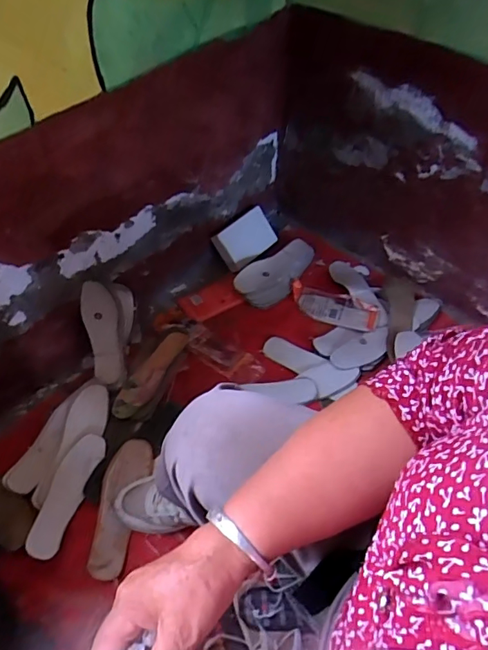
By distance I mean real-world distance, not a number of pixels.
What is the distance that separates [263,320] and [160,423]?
33.7cm

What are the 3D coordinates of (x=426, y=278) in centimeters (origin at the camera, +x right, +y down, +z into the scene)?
(42.1, -10.6, 111.9)

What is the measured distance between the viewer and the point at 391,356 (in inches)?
40.60

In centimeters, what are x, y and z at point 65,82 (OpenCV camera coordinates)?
(-26.4, -36.0, 71.9)

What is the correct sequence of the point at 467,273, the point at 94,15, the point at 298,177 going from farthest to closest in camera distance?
1. the point at 298,177
2. the point at 467,273
3. the point at 94,15

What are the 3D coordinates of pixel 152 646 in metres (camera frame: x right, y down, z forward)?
(-0.059, 0.208, 0.314)

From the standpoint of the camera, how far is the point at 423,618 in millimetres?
252

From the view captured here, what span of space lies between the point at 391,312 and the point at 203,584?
87.5cm

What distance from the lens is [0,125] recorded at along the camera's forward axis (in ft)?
2.21

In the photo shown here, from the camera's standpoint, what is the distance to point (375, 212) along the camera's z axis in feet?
3.62

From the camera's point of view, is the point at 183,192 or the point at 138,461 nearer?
the point at 138,461

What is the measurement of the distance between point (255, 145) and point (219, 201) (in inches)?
6.13

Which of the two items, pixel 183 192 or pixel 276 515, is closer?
pixel 276 515

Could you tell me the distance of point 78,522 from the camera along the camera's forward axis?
82.7 centimetres

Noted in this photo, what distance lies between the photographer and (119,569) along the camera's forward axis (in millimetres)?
771

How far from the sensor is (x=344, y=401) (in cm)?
39.9

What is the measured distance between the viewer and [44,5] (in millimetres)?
637

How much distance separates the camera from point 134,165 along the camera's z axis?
0.88 metres

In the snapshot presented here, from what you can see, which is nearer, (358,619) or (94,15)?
(358,619)

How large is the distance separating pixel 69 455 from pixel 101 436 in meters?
0.07

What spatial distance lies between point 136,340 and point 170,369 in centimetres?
12.6

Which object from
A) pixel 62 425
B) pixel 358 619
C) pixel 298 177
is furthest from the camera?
pixel 298 177

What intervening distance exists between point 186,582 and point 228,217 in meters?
0.97
